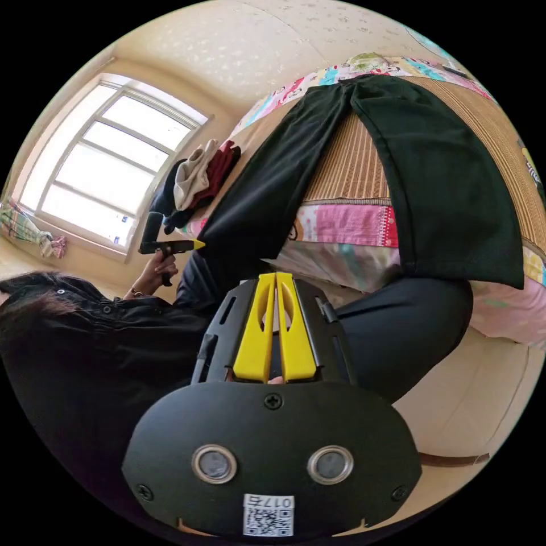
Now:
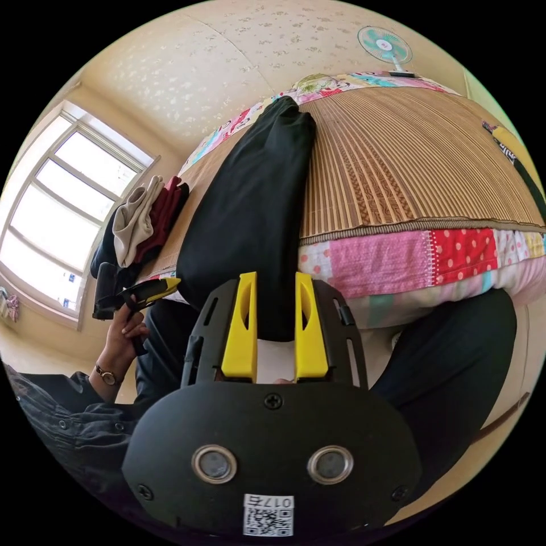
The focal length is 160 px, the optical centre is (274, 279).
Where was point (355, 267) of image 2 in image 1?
[330, 223]
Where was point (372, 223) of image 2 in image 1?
[347, 197]
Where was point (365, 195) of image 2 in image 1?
[353, 177]
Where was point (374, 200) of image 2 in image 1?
[357, 182]
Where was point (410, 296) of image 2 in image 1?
[365, 251]
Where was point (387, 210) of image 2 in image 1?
[362, 189]
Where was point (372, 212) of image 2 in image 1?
[351, 190]
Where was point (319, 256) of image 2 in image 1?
[310, 213]
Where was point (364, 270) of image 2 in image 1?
[335, 225]
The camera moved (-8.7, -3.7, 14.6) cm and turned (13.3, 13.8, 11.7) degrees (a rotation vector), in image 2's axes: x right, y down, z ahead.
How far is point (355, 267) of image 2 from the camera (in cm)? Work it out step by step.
Same point in image 1: (330, 223)
Lens distortion: too large to triangulate
Depth ~ 19.3 cm
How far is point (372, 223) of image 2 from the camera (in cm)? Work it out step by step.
Same point in image 1: (347, 197)
Lens distortion: too large to triangulate
Depth ~ 18.3 cm
